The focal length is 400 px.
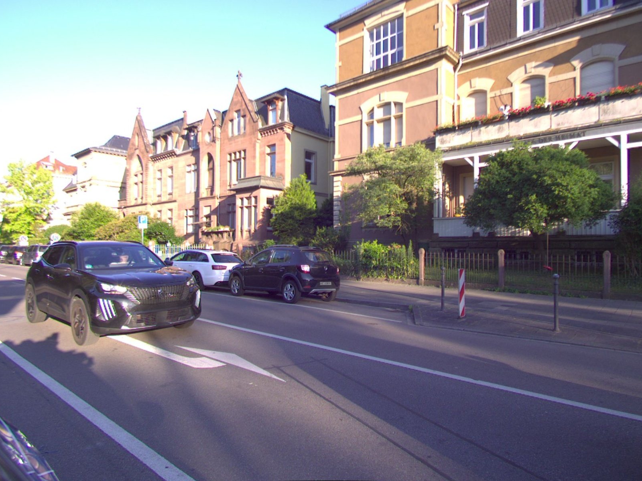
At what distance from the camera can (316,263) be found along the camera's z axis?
11185 millimetres

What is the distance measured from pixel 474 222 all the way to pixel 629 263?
536cm

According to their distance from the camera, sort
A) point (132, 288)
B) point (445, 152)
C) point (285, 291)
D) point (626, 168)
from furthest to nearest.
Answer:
point (445, 152) > point (626, 168) > point (285, 291) > point (132, 288)

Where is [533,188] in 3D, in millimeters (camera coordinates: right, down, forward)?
(6623, -1593, 12341)

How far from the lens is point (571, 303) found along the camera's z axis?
10.5 metres

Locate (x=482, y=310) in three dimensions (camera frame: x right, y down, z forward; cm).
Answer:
(400, 168, 978)

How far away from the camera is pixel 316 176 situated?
31.5m

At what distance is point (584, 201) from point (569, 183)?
0.83 metres

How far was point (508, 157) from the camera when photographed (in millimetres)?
13824

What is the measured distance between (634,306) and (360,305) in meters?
7.07

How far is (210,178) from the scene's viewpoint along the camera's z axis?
1415 inches

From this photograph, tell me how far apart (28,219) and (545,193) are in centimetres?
7052

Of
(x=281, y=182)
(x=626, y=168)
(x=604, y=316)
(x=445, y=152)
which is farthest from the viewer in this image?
(x=281, y=182)

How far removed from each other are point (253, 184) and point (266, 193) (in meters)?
1.02

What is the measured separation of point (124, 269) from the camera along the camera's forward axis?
270 inches

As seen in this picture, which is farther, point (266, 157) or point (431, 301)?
point (266, 157)

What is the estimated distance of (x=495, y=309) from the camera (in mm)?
9974

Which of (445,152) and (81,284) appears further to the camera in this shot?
(445,152)

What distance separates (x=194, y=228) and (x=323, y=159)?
13.8 meters

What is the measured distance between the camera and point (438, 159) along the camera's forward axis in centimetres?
1583

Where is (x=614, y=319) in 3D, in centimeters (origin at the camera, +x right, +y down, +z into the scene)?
(627, 163, 839)

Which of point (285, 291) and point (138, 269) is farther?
point (285, 291)

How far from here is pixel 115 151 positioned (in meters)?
55.9
